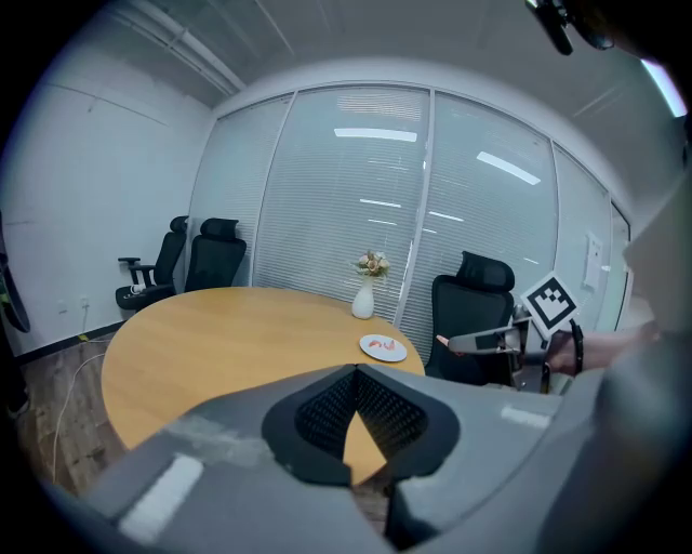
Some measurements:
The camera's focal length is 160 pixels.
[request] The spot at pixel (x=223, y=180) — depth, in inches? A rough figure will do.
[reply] 44
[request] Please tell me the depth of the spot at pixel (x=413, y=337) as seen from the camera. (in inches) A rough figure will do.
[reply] 37
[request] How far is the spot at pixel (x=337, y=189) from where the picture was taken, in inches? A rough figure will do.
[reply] 37
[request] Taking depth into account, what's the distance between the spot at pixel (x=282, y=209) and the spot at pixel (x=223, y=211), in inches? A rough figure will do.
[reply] 25
